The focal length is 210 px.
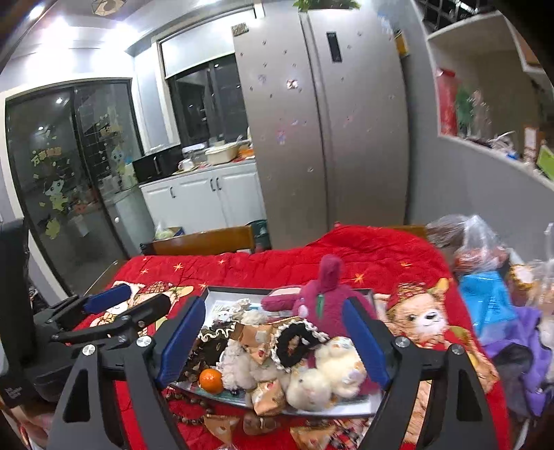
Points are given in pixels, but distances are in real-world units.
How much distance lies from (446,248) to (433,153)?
0.65 metres

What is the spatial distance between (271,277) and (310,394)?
290 mm

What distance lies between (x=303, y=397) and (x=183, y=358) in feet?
0.58

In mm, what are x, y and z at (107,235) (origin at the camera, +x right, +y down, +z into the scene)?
(-1570, -29, 1581)

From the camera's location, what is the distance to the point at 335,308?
0.788 feet

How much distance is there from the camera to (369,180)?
43.09 inches

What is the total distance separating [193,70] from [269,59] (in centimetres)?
134.2

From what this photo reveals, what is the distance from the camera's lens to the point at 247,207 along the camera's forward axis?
5.902ft

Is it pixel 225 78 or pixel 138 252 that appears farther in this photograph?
pixel 138 252

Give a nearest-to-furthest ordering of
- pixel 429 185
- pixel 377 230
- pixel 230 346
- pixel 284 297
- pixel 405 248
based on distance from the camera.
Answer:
1. pixel 230 346
2. pixel 284 297
3. pixel 405 248
4. pixel 377 230
5. pixel 429 185

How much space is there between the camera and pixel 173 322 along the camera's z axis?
85 mm

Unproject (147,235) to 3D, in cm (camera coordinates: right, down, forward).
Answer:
(-143.4, -3.4, 214.2)

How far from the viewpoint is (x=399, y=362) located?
0.06m

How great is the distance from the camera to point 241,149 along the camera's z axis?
1747mm

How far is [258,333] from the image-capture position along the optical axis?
0.23 meters

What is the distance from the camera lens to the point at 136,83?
4.945ft

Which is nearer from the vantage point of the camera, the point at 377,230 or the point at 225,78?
the point at 377,230

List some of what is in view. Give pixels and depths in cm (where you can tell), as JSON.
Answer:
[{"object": "shallow white tray", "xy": [346, 410], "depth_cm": 19.2}, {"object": "bead bracelet", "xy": [194, 403]}, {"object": "red bear-print blanket", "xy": [398, 255], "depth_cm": 42.0}, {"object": "blue packet", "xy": [488, 301]}, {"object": "magenta plush rabbit", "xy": [323, 297], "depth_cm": 25.6}]
